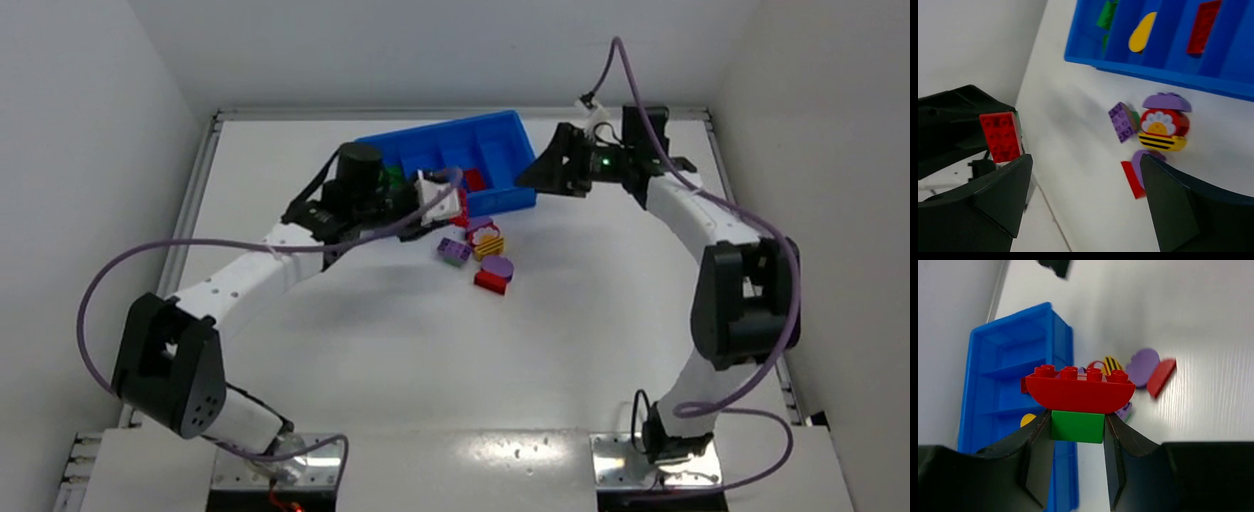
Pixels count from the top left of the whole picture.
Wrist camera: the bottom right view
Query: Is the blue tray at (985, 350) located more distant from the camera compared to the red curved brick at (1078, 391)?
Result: yes
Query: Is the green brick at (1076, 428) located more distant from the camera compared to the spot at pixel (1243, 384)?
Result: no
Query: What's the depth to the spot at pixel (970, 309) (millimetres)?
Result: About 536 millimetres from the camera.
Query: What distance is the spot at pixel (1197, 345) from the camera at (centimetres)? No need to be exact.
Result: Around 32 centimetres.
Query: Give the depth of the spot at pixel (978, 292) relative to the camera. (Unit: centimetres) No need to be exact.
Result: It's 55 centimetres away.
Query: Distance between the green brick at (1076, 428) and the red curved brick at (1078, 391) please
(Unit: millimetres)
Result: Roughly 23 millimetres.
